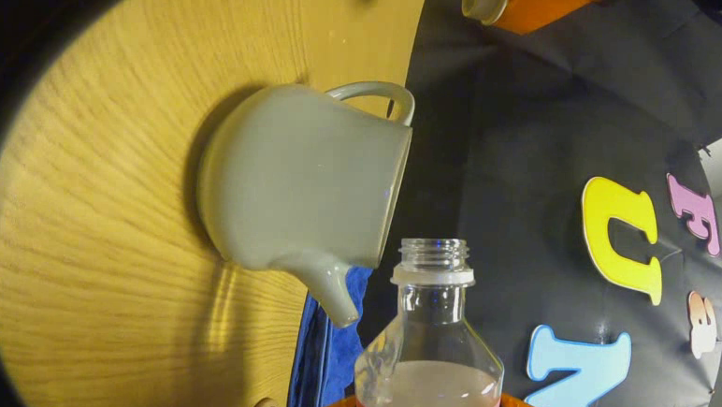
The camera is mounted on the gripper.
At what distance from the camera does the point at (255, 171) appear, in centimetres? Somewhere near 9.0 cm.
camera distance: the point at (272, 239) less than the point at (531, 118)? yep
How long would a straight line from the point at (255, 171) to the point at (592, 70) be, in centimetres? Estimated: 110.1 cm.
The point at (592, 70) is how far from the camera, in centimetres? 68.4 cm.
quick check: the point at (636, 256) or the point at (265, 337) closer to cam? The point at (265, 337), it seems.
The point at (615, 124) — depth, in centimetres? Approximately 65.7 cm.
